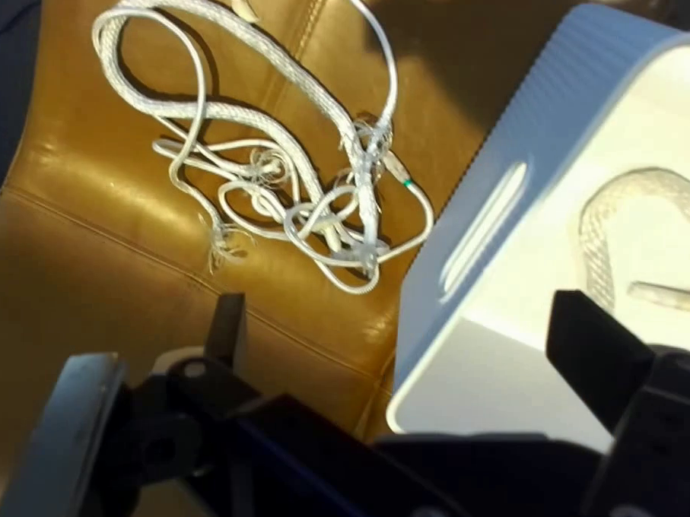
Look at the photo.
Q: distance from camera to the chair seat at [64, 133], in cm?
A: Estimated at 50.8 centimetres.
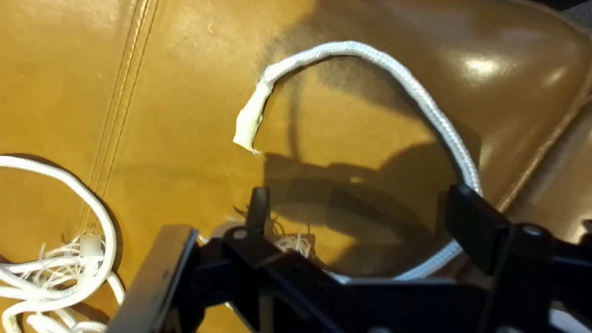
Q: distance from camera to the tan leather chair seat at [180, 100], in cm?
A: Estimated at 21.8 centimetres.
